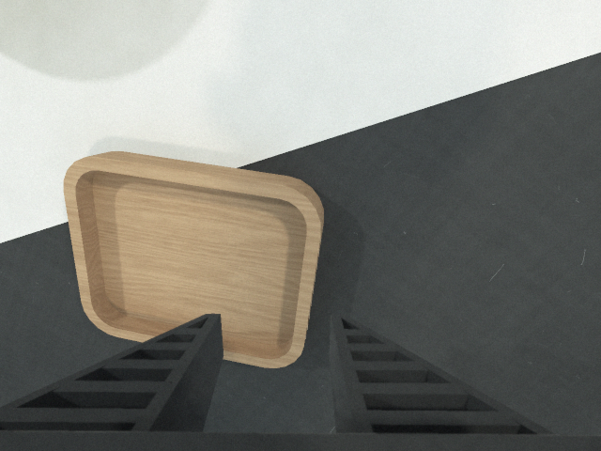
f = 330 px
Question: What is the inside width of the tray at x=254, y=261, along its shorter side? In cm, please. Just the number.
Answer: 9.8

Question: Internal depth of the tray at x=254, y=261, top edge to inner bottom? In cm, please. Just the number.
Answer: 1.2

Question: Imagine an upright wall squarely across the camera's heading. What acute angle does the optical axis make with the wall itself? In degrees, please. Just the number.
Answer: 23

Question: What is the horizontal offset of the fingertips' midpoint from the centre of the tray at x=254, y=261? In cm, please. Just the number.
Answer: 6.6

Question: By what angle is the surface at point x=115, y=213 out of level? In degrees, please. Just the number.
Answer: 0

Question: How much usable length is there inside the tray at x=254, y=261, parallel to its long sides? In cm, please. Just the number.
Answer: 12.2

